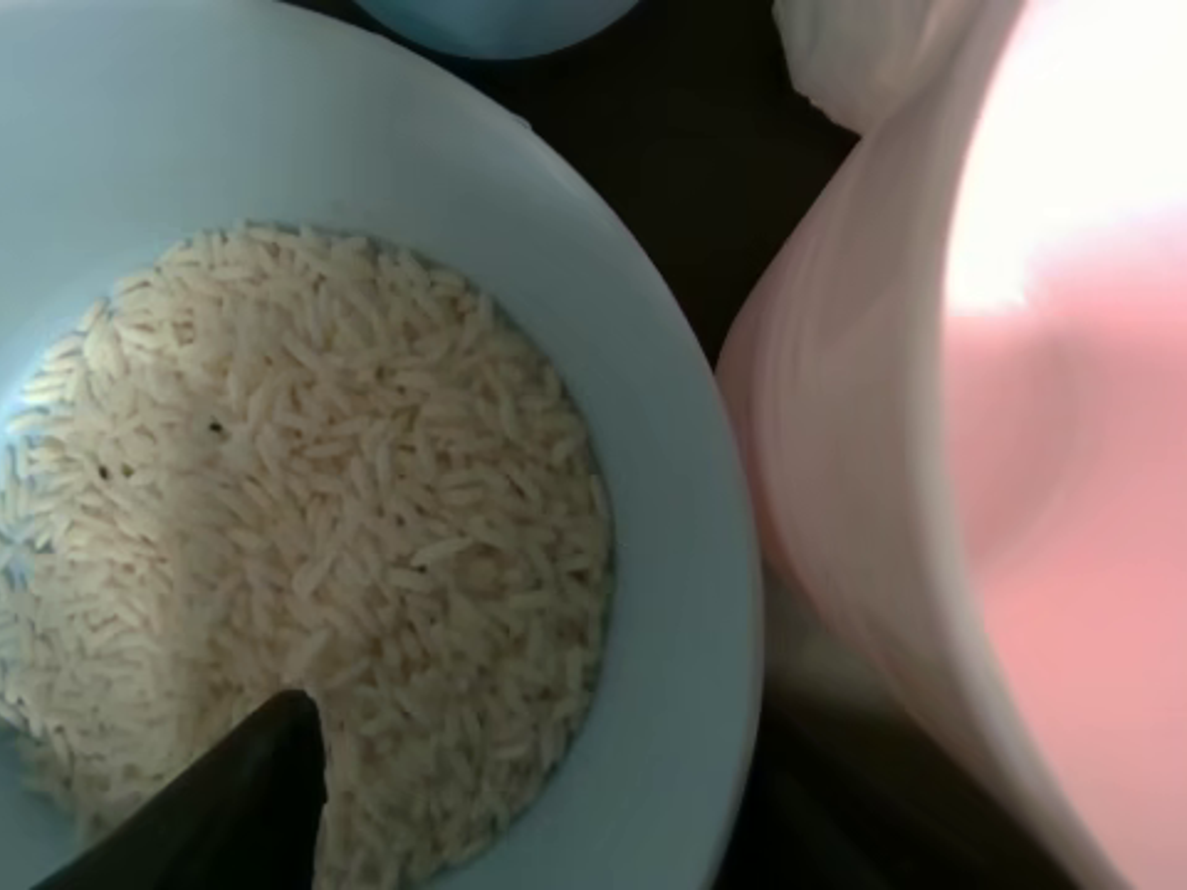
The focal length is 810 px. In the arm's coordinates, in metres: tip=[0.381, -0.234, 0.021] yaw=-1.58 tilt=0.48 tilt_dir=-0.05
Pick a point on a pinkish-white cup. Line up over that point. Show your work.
Pinkish-white cup: at (1052, 446)
Going straight down, the gripper lands at: (506, 701)
Gap right in the image ≈ 0.077 m
Gap up in the image ≈ 0.035 m
Image right, in the arm's axes = (cos(yaw), sin(yaw)) = (cos(-1.58), sin(-1.58)) = (-0.009, -1.000)
Image up, in the arm's axes = (-sin(yaw), cos(yaw)) = (1.000, -0.009)
Move = gap right × image right + gap up × image up = 0.077 × (-0.009, -1.000) + 0.035 × (1.000, -0.009) = (0.034, -0.077) m
Goal = tip + move = (0.381, -0.234) + (0.034, -0.077) = (0.415, -0.311) m
Distance to move = √(0.034² + (-0.077)²) = 0.084 m
Lined up before moving (within 0.02 m)? 0.084 ≥ 0.02, so no
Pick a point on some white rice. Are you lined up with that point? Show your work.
White rice: at (312, 495)
Going straight down, the gripper lands at: (506, 701)
Gap right in the image ≈ -0.026 m
Gap up in the image ≈ 0.027 m
Image right, in the arm's axes = (cos(yaw), sin(yaw)) = (cos(-1.58), sin(-1.58)) = (-0.009, -1.000)
Image up, in the arm's axes = (-sin(yaw), cos(yaw)) = (1.000, -0.009)
Move = gap right × image right + gap up × image up = -0.026 × (-0.009, -1.000) + 0.027 × (1.000, -0.009) = (0.027, 0.026) m
Goal = tip + move = (0.381, -0.234) + (0.027, 0.026) = (0.408, -0.208) m
Distance to move = √(0.027² + 0.026²) = 0.037 m
Lined up (within 0.02 m)? 0.037 ≥ 0.02, so no
